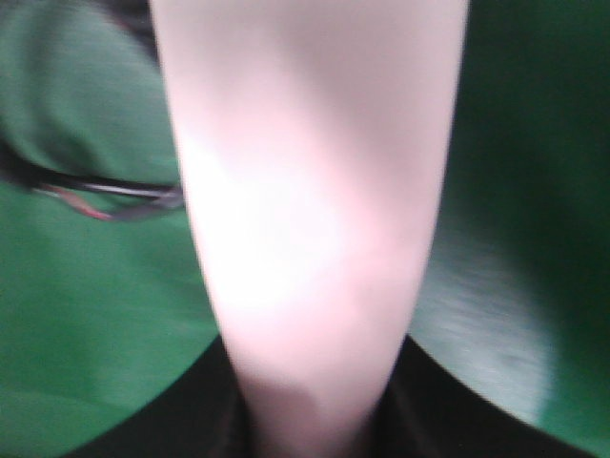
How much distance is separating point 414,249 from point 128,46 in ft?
0.323

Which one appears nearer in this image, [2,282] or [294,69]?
[294,69]

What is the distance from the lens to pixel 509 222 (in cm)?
13.7

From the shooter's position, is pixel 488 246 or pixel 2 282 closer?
pixel 488 246

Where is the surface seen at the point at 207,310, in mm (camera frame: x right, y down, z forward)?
(-36, 37, 174)

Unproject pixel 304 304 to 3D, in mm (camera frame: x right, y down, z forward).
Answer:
(0, 16, 79)

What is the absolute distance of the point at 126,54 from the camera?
0.130 metres

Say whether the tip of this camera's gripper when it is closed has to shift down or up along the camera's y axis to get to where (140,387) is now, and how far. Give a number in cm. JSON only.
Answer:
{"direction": "down", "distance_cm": 4.1}

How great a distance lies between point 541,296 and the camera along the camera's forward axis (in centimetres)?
14.7

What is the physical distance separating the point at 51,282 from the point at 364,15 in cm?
14.6

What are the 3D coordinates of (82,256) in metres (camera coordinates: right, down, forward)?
(-0.073, 0.015, 0.155)

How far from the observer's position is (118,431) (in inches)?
2.65

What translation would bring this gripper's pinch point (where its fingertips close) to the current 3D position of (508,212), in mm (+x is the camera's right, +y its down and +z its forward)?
(58, -30, 15)

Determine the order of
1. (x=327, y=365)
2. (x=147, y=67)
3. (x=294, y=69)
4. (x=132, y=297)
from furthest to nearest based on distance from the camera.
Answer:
(x=132, y=297) → (x=147, y=67) → (x=327, y=365) → (x=294, y=69)

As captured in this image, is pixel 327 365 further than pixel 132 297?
No

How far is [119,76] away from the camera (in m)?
0.131

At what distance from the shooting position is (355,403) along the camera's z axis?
7.5 centimetres

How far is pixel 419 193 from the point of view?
0.078 metres

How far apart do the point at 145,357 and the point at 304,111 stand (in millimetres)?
140

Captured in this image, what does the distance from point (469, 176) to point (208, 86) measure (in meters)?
0.087

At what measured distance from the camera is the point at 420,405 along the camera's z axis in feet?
0.242

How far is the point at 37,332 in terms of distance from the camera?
0.177 m

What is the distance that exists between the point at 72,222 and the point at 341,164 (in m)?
0.117

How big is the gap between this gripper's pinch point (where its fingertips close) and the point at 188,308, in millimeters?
65

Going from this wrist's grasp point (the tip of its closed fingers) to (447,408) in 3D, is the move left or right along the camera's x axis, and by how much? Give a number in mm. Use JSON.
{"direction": "right", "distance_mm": 22}

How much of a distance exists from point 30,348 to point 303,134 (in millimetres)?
167

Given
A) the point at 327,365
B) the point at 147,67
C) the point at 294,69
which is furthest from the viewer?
the point at 147,67
